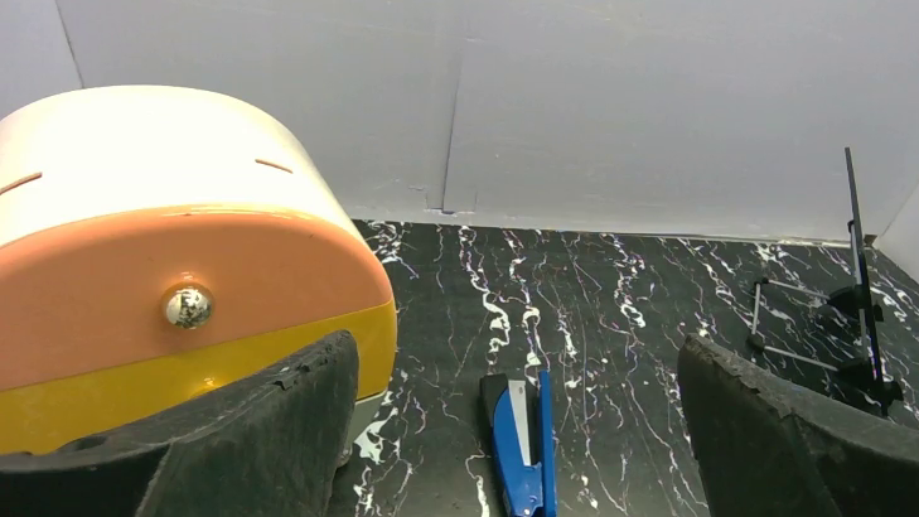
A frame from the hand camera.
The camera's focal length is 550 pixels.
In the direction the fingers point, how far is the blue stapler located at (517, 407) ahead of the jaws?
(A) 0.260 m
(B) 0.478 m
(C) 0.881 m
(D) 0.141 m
D
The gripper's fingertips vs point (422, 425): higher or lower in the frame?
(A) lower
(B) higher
B
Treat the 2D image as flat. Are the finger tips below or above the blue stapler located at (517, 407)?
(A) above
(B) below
A
